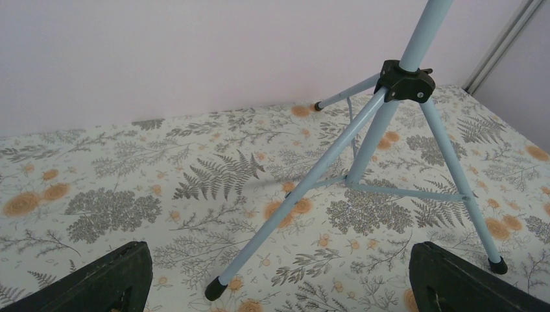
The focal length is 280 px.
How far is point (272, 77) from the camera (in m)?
0.56
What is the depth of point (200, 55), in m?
0.48
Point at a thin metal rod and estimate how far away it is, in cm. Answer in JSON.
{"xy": [348, 134], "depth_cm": 29.6}
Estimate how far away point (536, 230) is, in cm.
46.7
